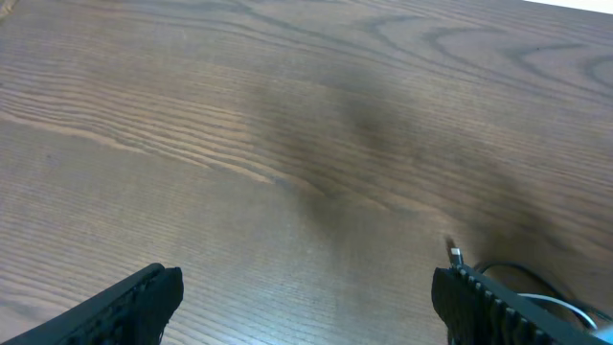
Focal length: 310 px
Depth to point (54,153), please.
37.7 centimeters
For this image, determine the depth of point (212,168).
36.7 centimeters
From where the camera sits, does point (355,327) lie nearer than point (390,41)?
Yes
Say the depth of point (26,253).
33.6 centimeters
